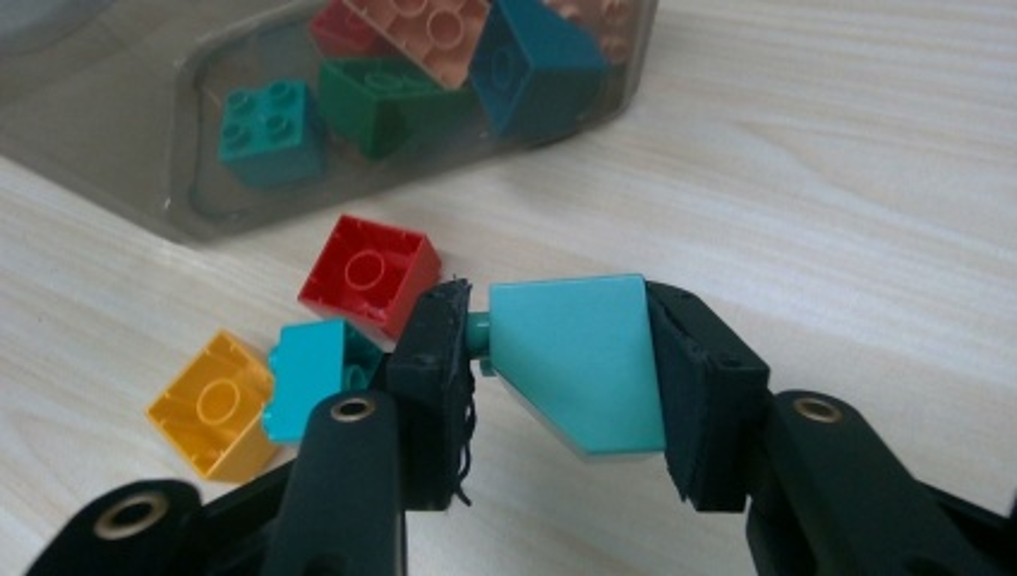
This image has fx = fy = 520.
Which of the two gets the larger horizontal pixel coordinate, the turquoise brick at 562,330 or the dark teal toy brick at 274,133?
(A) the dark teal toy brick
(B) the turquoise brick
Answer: (B) the turquoise brick
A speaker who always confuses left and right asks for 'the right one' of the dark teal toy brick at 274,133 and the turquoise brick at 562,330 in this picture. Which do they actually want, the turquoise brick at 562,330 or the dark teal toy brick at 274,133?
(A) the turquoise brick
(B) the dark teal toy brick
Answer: (B) the dark teal toy brick
